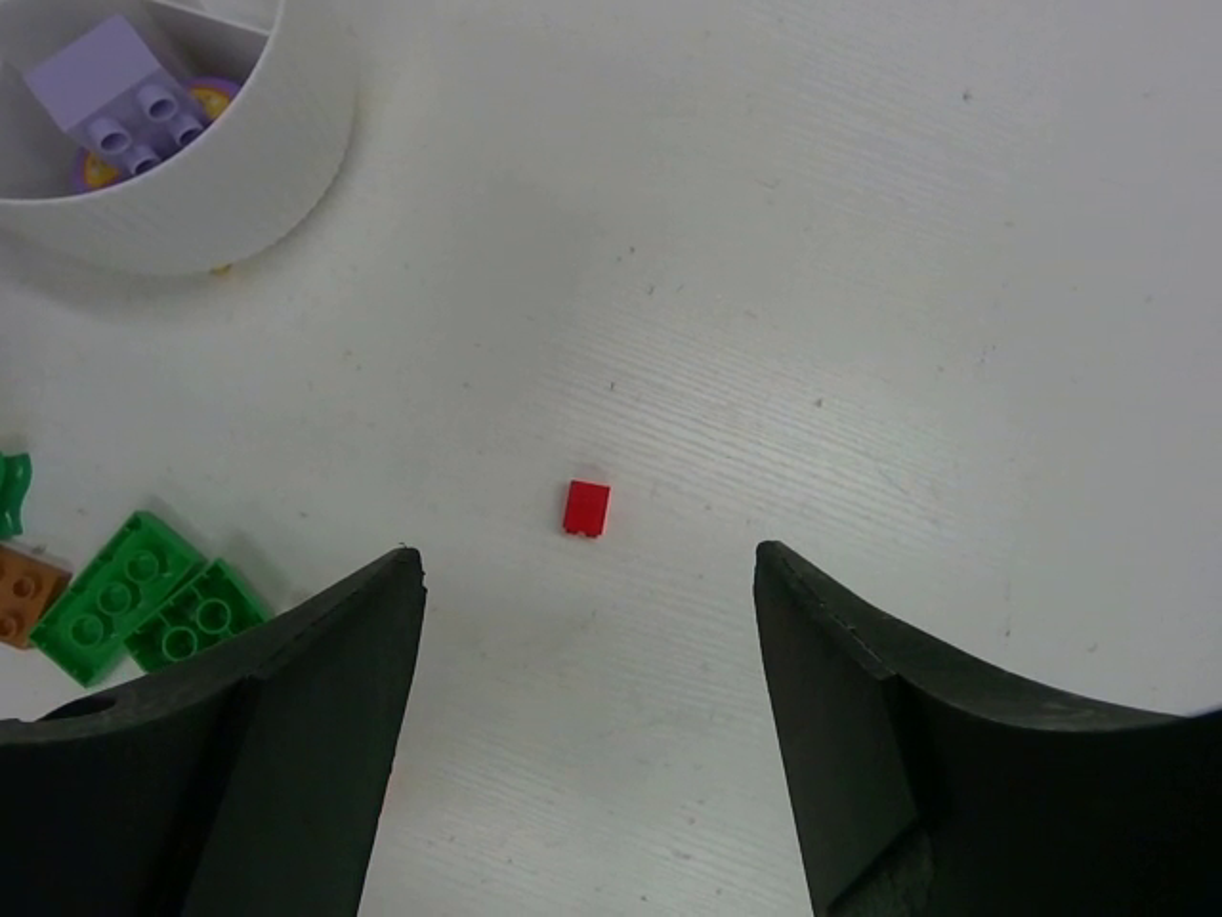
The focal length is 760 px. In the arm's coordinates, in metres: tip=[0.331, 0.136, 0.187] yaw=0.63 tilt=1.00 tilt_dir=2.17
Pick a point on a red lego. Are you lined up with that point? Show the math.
Red lego: pixel (587, 497)
Spot straight below the gripper: (587, 562)
Gap right in the image: about 0.000 m
Gap up in the image: about 0.025 m
Image right, in the arm's axes = (cos(yaw), sin(yaw)) = (cos(0.63), sin(0.63)) = (0.808, 0.589)
Image up, in the arm's axes = (-sin(yaw), cos(yaw)) = (-0.589, 0.808)
Move = gap right * image right + gap up * image up = 0.000 * (0.808, 0.589) + 0.025 * (-0.589, 0.808) = (-0.015, 0.020) m
Goal = tip + move = (0.331, 0.136) + (-0.015, 0.020) = (0.316, 0.156) m
Distance to move = sqrt((-0.015)^2 + 0.020^2) = 0.025 m
Lined up (within 0.02 m)? 0.025 >= 0.02, so no
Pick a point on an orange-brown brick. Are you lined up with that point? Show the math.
Orange-brown brick: pixel (31, 583)
Spot straight below the gripper: (587, 562)
Gap right in the image: about -0.215 m
Gap up in the image: about -0.007 m
Image right, in the arm's axes = (cos(yaw), sin(yaw)) = (cos(0.63), sin(0.63)) = (0.808, 0.589)
Image up, in the arm's axes = (-sin(yaw), cos(yaw)) = (-0.589, 0.808)
Move = gap right * image right + gap up * image up = -0.215 * (0.808, 0.589) + (-0.007) * (-0.589, 0.808) = (-0.170, -0.132) m
Goal = tip + move = (0.331, 0.136) + (-0.170, -0.132) = (0.161, 0.004) m
Distance to move = sqrt((-0.170)^2 + (-0.132)^2) = 0.215 m
Lined up (within 0.02 m)? 0.215 >= 0.02, so no
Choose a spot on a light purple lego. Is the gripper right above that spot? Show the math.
Light purple lego: pixel (107, 94)
Spot straight below the gripper: (587, 562)
Gap right in the image: about -0.128 m
Gap up in the image: about 0.124 m
Image right, in the arm's axes = (cos(yaw), sin(yaw)) = (cos(0.63), sin(0.63)) = (0.808, 0.589)
Image up, in the arm's axes = (-sin(yaw), cos(yaw)) = (-0.589, 0.808)
Move = gap right * image right + gap up * image up = -0.128 * (0.808, 0.589) + 0.124 * (-0.589, 0.808) = (-0.176, 0.025) m
Goal = tip + move = (0.331, 0.136) + (-0.176, 0.025) = (0.155, 0.161) m
Distance to move = sqrt((-0.176)^2 + 0.025^2) = 0.178 m
Lined up (within 0.02 m)? 0.178 >= 0.02, so no
